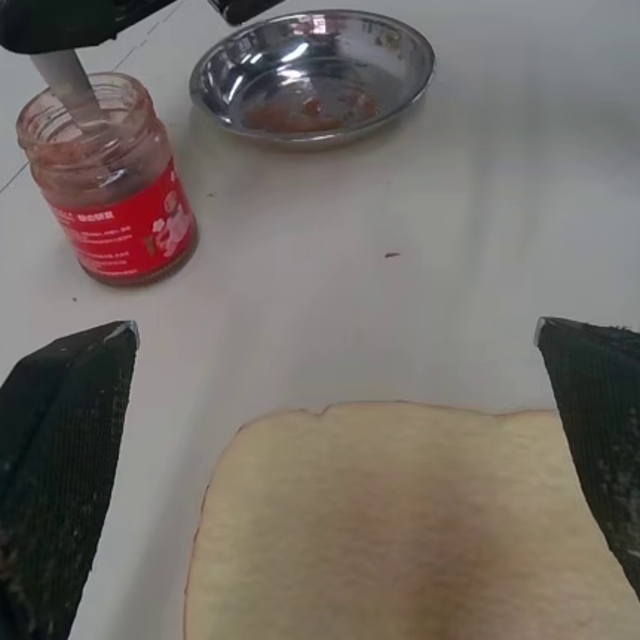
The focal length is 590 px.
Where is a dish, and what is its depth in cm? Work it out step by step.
Location: (311, 74)
Edge pixels: (190, 78), (429, 78)
Size in the image = 429 - 190 = 239 px
Actual size ≈ 13.6 cm
Distance from the camera = focal length * actual size / size in the image = 590 * 13.6 / 239 = 33.6 cm
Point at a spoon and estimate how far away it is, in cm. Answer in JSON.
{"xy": [69, 80], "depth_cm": 21.5}
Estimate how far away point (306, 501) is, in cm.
18.7
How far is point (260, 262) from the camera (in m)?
0.270
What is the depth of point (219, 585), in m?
0.174
